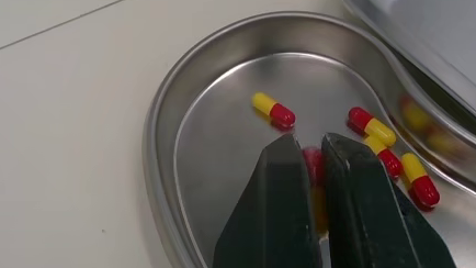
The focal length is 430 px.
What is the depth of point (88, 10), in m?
0.266
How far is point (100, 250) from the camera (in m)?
0.169
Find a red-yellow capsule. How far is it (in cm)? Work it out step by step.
Location: (422, 189)
Edges: (403, 155), (431, 207)
Size in the image = √((431 - 403)² + (207 - 155)²) = 59 px
True size ≈ 2.3 cm
Distance = focal length · true size / size in the image = 430 · 2.3 / 59 = 16.8 cm
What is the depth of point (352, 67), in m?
0.207
